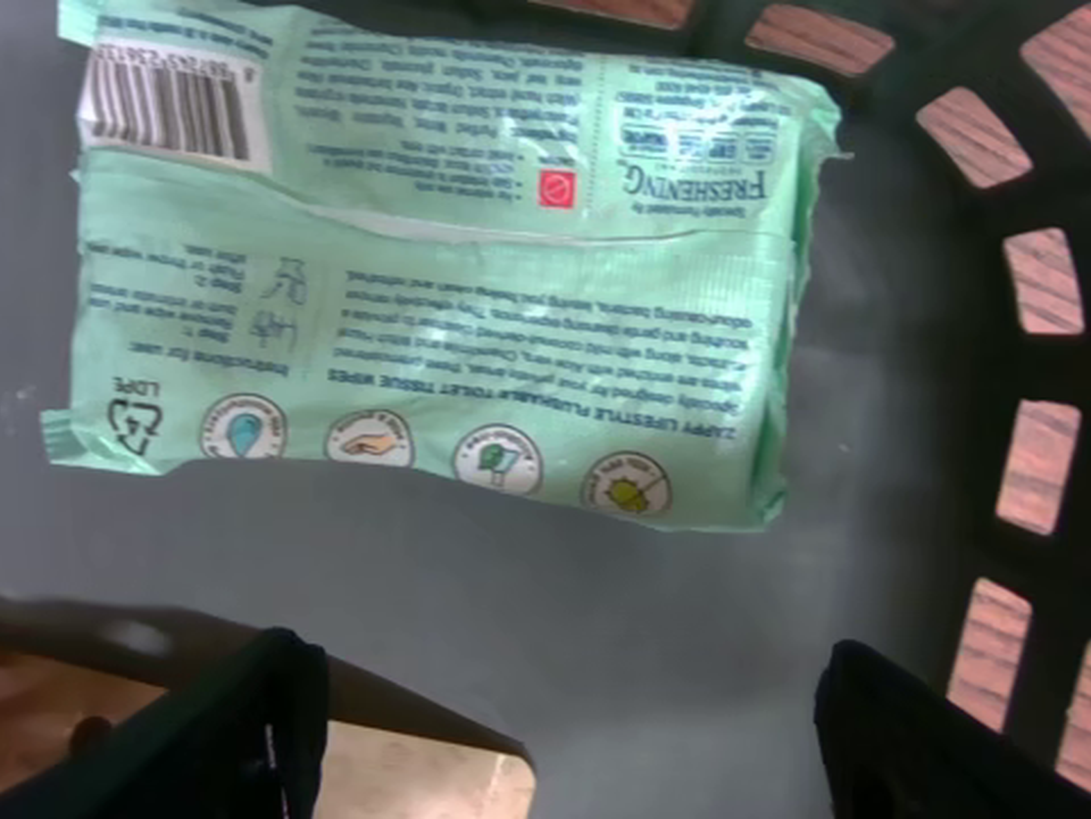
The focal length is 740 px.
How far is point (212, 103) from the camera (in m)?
0.108
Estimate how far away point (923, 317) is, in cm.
13.2
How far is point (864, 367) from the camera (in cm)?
13.5
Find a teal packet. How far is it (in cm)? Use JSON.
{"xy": [444, 242], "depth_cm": 10.8}
